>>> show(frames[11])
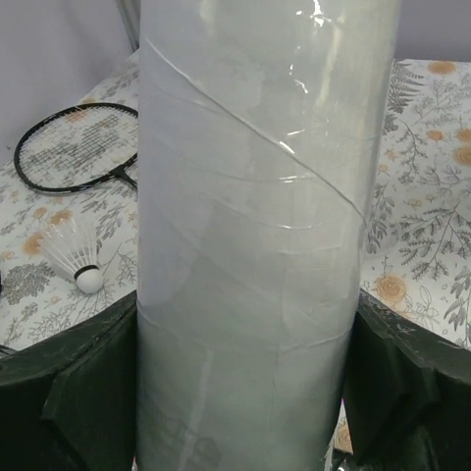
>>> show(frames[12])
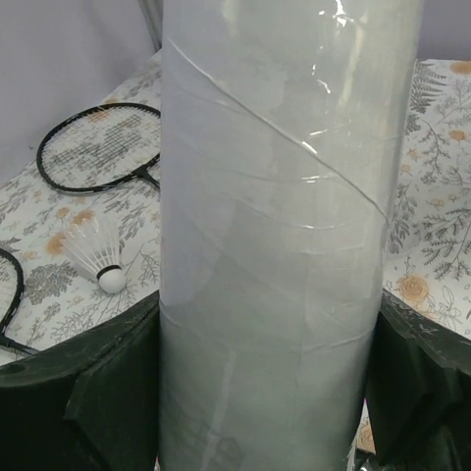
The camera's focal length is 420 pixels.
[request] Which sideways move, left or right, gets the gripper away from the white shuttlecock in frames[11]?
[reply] right
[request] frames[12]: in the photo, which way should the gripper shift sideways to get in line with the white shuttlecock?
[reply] left
